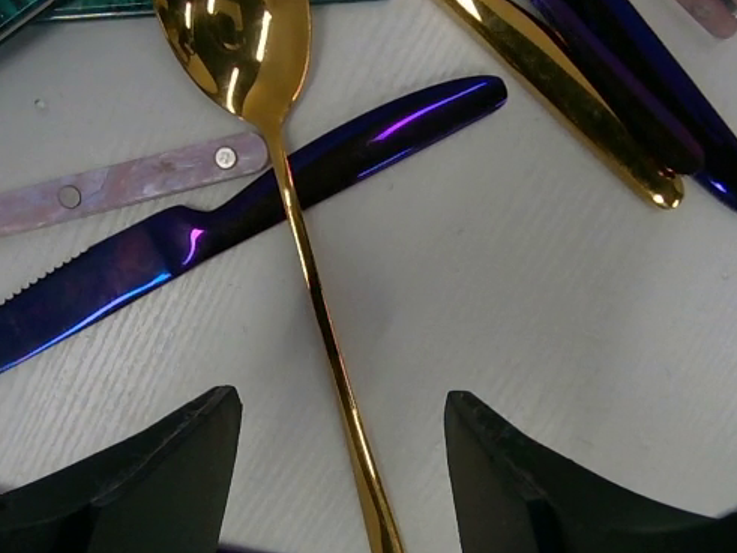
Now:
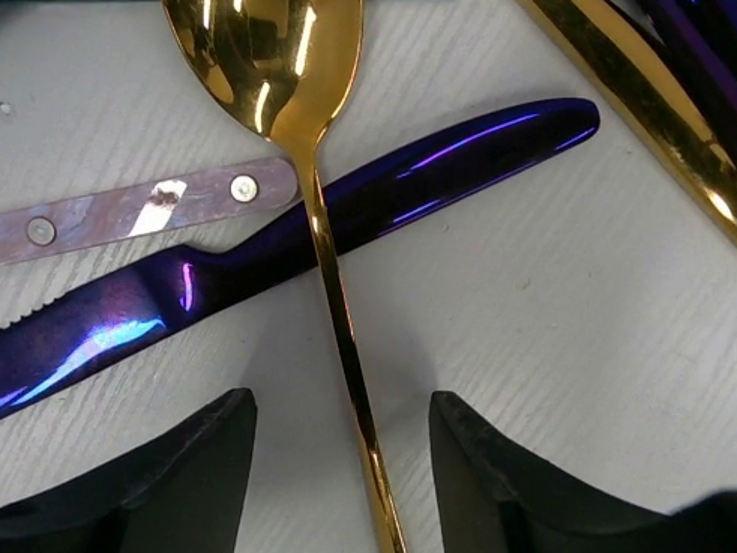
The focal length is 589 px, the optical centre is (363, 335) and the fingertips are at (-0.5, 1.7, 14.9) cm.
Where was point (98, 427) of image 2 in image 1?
[116, 359]
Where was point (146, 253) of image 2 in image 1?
[151, 213]
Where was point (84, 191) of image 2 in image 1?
[103, 164]
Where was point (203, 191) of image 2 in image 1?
[194, 161]
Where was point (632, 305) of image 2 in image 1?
[551, 245]
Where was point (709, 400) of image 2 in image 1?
[629, 328]
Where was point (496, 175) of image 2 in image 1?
[427, 140]
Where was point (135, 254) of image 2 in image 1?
[143, 214]
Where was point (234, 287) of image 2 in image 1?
[222, 238]
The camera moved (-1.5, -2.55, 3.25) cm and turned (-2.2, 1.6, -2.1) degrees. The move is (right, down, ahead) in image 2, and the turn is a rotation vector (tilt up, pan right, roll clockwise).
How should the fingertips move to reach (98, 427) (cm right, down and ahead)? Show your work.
Match in image 1: (116, 359)
Lens distortion: small
Corrected for the turn = (116, 359) rotated by (2.2, -1.6, 2.1) degrees = (96, 327)
Disparity in y = 327 - 427 = -100 px
Pixels from centre = 327 - 335 = -8 px
Depth = (focal length * move down - pixels from centre * move ahead) / disparity = (589 * (-2.55) - (-8) * 3.25) / (-100) = (-1501.95 - (-26)) / (-100) = -1475.95 / (-100) = 14.8 cm
Right of the camera = (x - centre x) * depth / focal length = (98 - 363) * 14.8 / 589 = -6.7 cm
Down from the camera = (y - centre y) * depth / focal length = (427 - 335) * 14.8 / 589 = 2.3 cm
From the fingertips = (right, down, depth) - fingertips = (-6.7, 2.3, 14.8) - (-0.5, 1.7, 14.9) = (-6.2, 0.6, -0.1) cm
Would closing now pinch that exact spot? no
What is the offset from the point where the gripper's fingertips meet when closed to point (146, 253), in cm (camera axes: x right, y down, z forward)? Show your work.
Match in image 1: (151, 213)
Lens distortion: small
Corrected for the turn = (151, 213) rotated by (2.2, -1.6, 2.1) degrees = (135, 180)
Disparity in y = 180 - 253 = -73 px
Pixels from centre = 180 - 335 = -155 px
Depth = (focal length * move down - pixels from centre * move ahead) / disparity = (589 * (-2.55) - (-155) * 3.25) / (-73) = (-1501.95 - (-503.75)) / (-73) = -998.2 / (-73) = 13.7 cm
Right of the camera = (x - centre x) * depth / focal length = (146 - 363) * 13.7 / 589 = -5.0 cm
Down from the camera = (y - centre y) * depth / focal length = (253 - 335) * 13.7 / 589 = -1.9 cm
From the fingertips = (right, down, depth) - fingertips = (-5.0, -1.9, 13.7) - (-0.5, 1.7, 14.9) = (-4.5, -3.6, -1.2) cm
Would closing now pinch that exact spot? no
